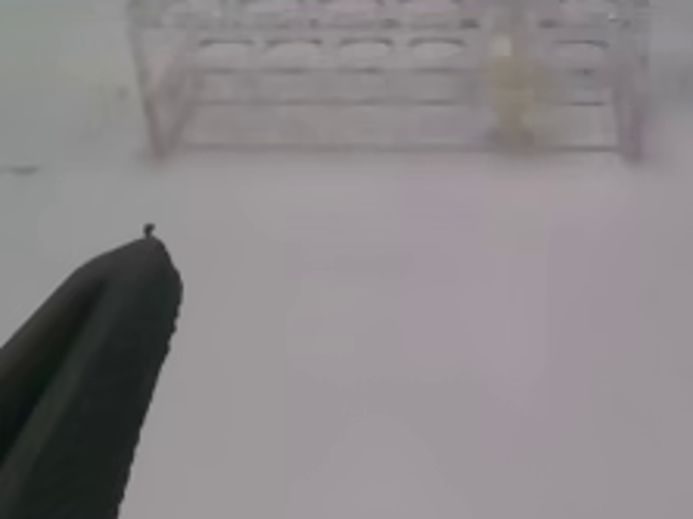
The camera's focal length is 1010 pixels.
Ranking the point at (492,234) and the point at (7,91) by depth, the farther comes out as the point at (7,91).
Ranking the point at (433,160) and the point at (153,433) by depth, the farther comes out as the point at (433,160).
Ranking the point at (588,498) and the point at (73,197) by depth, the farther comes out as the point at (73,197).
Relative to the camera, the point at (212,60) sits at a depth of 534 mm.
